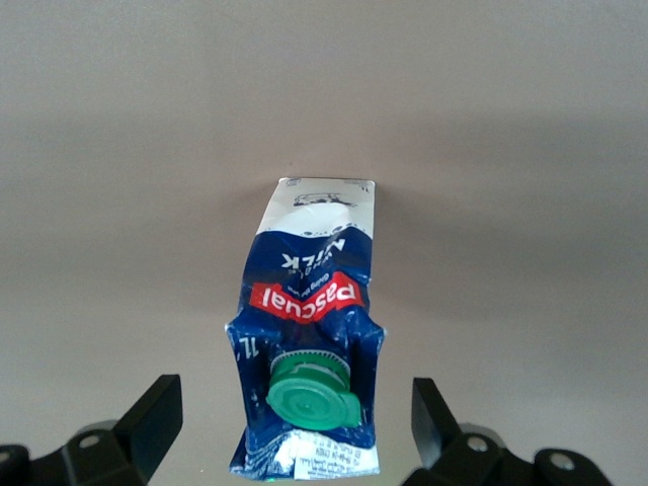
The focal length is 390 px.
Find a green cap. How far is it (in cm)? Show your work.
Pixel: (309, 395)
Edges: (269, 390), (348, 390)
Apparent span = 348 − 269 = 79 px
Actual span ≈ 2.8 cm
Distance = focal length × actual span / apparent span = 390 × 2.8 / 79 = 13.8 cm
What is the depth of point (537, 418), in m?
0.407
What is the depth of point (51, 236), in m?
0.343
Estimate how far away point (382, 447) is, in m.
0.442
